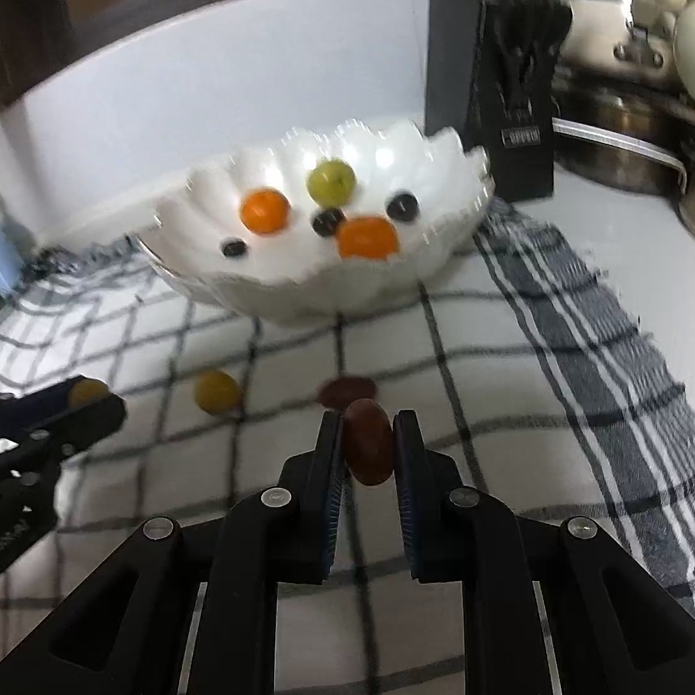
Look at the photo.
Horizontal direction for moving the black knife block at pixel <463, 55> to the green fruit at pixel <332, 182>? (left/right)
left
To head to the green fruit at pixel <332, 182>, should the white scalloped bowl at pixel <322, 288> move down or up in the image?
up
Please say whether the green fruit at pixel <332, 182> is narrow enough for gripper fingers that open to 0.8 inches. Answer yes or no.
no
From where the camera sits, is the green fruit at pixel <332, 182> closer or farther than the white scalloped bowl at pixel <322, 288>?
farther
Given the white scalloped bowl at pixel <322, 288>, is the black knife block at pixel <463, 55> left or right of it in the image?
right
Assuming the black knife block at pixel <463, 55> stays put, should the white scalloped bowl at pixel <322, 288> be carried down or up in the picture to reach it?
up
